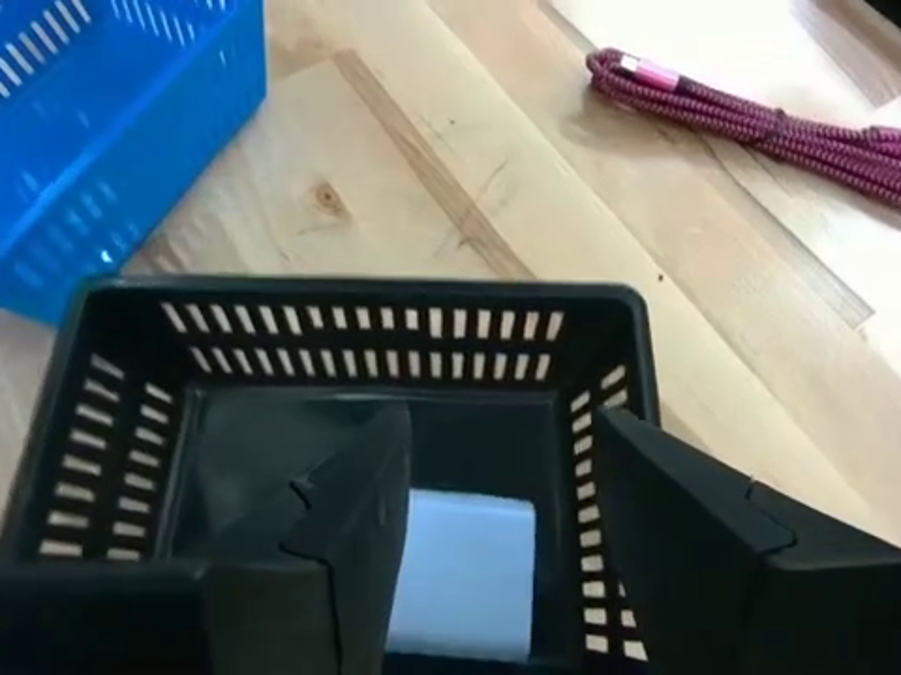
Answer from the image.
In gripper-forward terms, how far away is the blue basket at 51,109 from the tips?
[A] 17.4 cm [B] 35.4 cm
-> [A]
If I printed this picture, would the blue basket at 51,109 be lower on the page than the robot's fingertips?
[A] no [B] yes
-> [A]
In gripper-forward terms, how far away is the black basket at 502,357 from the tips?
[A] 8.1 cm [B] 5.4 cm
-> [A]
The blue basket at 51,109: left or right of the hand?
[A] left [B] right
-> [A]
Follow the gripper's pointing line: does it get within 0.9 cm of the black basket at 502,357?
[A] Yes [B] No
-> [B]
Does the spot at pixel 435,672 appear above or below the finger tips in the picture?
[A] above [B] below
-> [B]
